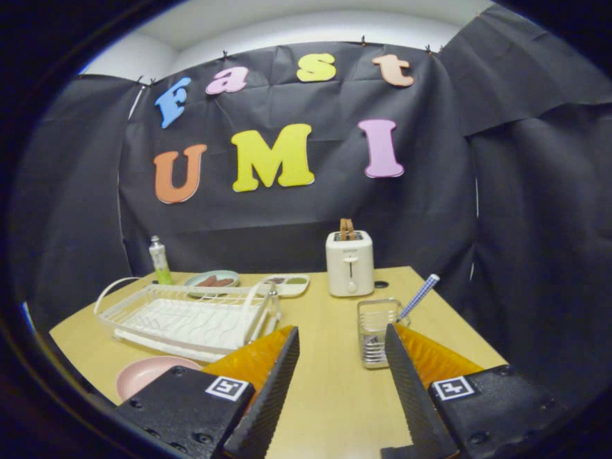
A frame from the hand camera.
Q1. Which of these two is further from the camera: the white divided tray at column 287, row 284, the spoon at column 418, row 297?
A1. white divided tray

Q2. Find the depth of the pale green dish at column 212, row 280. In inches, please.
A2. 30

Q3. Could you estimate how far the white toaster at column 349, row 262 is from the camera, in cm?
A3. 55

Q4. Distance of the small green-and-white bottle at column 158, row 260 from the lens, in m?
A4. 0.67

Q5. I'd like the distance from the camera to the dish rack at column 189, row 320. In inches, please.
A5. 18

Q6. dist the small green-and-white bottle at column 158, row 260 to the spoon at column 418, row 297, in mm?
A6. 798

